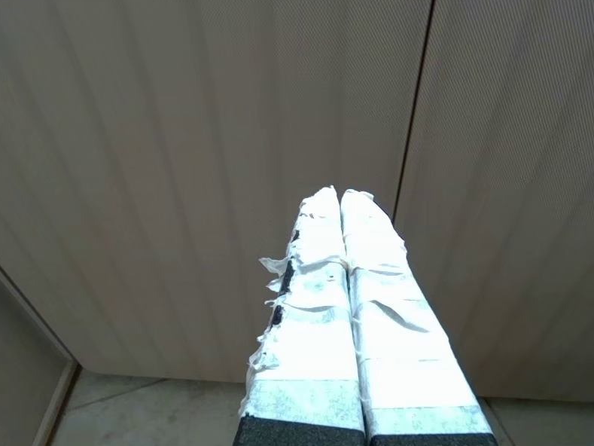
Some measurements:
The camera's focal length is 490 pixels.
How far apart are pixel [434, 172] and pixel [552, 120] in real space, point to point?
roughly 91 mm
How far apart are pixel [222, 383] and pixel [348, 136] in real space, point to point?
roughly 548 mm
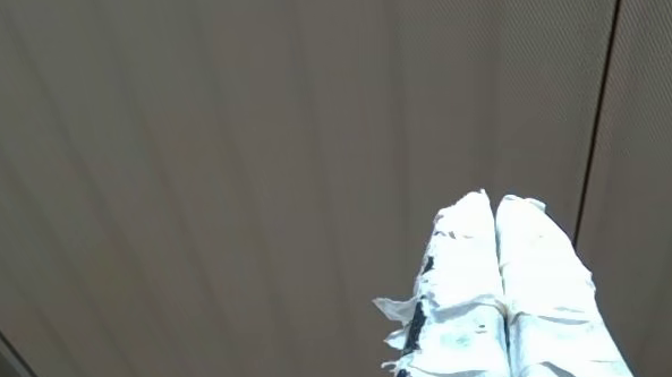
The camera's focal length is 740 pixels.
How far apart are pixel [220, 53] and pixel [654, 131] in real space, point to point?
roughly 219 mm
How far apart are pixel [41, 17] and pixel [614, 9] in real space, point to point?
roughly 268 mm
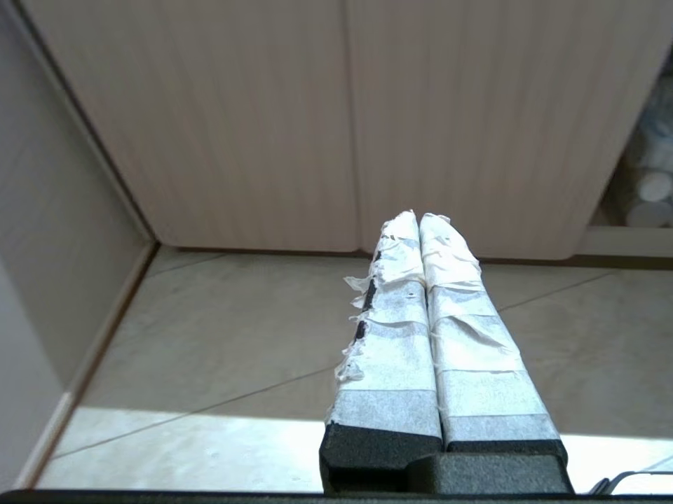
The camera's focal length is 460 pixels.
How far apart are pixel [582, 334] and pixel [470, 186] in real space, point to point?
roughly 364 mm
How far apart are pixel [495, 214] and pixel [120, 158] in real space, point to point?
roughly 670 mm
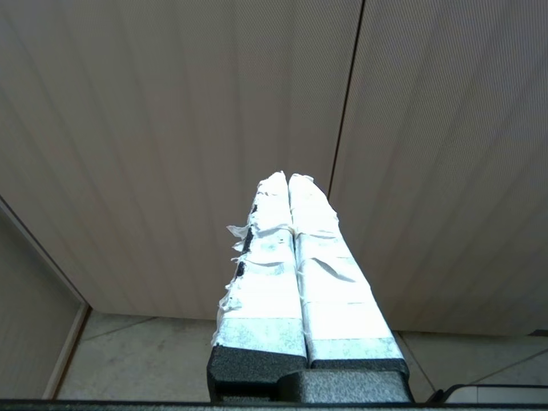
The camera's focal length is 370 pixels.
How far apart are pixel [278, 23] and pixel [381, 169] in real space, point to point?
roughly 192 mm
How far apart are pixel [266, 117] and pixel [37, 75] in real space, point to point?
roughly 218 mm
